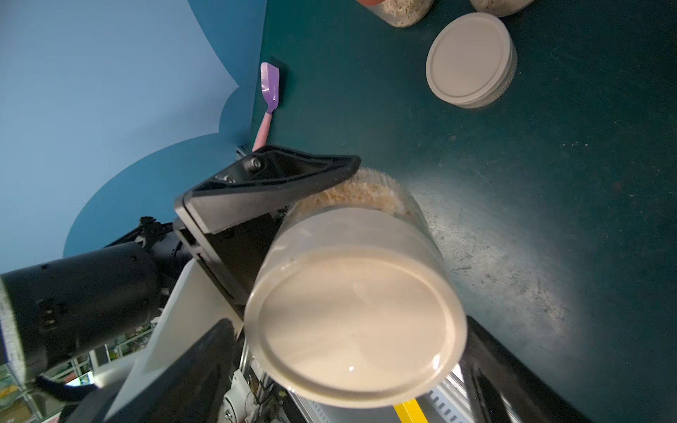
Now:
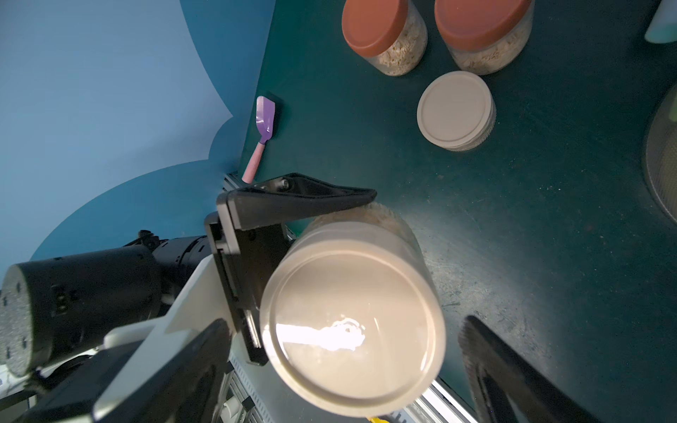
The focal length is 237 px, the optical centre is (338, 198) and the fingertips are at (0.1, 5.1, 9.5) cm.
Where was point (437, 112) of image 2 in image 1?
[449, 64]
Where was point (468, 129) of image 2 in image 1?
[482, 81]
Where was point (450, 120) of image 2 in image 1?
[464, 73]
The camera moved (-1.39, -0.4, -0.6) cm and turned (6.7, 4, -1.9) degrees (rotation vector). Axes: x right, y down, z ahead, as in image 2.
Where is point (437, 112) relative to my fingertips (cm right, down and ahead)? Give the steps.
In image 1: (449, 64)
Lens distortion: small
Without the rotation = (449, 64) rotated by (-6.7, -4, 1.9) degrees = (428, 105)
Parallax in x = 428 - 437 = -9 px, too small to triangulate
Depth by eye ≈ 28.3 cm
Right of the camera ≈ 11.8 cm
Down from the camera ≈ -9.5 cm
Offset = (right, down, depth) - fingertips = (11.8, -9.5, 28.3) - (0.1, 5.1, 9.5) = (11.7, -14.6, 18.8) cm
Would the fingertips close on that exact spot? no
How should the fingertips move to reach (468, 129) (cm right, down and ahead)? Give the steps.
In image 1: (482, 81)
Lens distortion: small, but non-square pixels can throw off triangulation
Depth by eye ≈ 26.7 cm
Right of the camera ≈ 14.5 cm
Down from the camera ≈ -7.2 cm
Offset = (right, down, depth) - fingertips = (14.5, -7.2, 26.7) - (0.1, 5.1, 9.5) = (14.4, -12.3, 17.2) cm
Would the fingertips close on that exact spot? no
